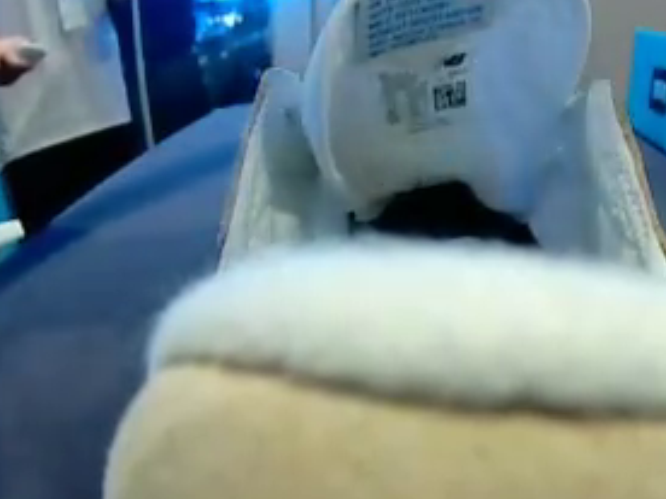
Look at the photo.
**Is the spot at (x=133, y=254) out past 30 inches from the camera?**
No.

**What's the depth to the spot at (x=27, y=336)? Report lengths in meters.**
Approximately 0.270 meters.

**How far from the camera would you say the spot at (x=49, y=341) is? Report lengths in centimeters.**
Approximately 26.0 centimeters.

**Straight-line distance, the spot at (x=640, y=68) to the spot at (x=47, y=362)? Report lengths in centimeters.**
Approximately 67.2 centimeters.

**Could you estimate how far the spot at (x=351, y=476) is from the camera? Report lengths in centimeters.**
Approximately 3.6 centimeters.

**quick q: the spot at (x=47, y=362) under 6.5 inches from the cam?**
No.

